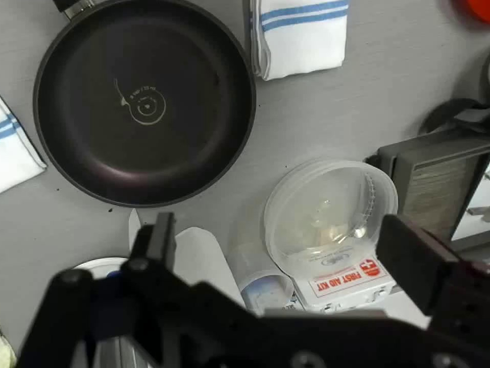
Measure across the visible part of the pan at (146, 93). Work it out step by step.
True size ≈ 29.3 cm
Edge pixels: (33, 103), (254, 103)
Apparent size = 254 − 33 = 221 px
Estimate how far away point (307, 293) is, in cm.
65.4
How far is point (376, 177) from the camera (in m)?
0.640
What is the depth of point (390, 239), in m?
0.152
